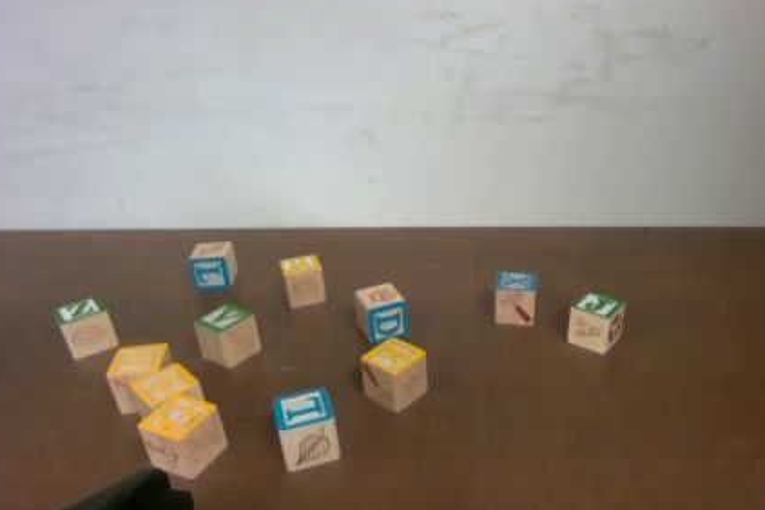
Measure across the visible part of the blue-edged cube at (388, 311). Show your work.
Real size ≈ 3.6 cm
Endpoints: (358, 319), (406, 307)
Apparent size = sqrt((406 - 358)^2 + (319 - 307)^2) = 49 px
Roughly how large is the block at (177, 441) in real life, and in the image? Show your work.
Real size ≈ 4.4 cm
Endpoints: (151, 462), (217, 410)
Apparent size = sqrt((217 - 151)^2 + (462 - 410)^2) = 84 px
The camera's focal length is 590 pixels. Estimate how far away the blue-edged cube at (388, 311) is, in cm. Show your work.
Distance from the camera = focal length * real size / apparent size = 590 * 3.6 / 49 = 43.3 cm
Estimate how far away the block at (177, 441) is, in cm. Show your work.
Distance from the camera = focal length * real size / apparent size = 590 * 4.4 / 84 = 30.9 cm
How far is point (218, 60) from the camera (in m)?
0.544
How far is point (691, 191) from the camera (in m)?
0.613
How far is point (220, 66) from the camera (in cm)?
54.6
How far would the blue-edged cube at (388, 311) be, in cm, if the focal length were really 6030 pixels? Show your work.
Distance from the camera = focal length * real size / apparent size = 6030 * 3.6 / 49 = 443.0 cm
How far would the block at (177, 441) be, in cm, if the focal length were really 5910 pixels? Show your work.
Distance from the camera = focal length * real size / apparent size = 5910 * 4.4 / 84 = 309.6 cm
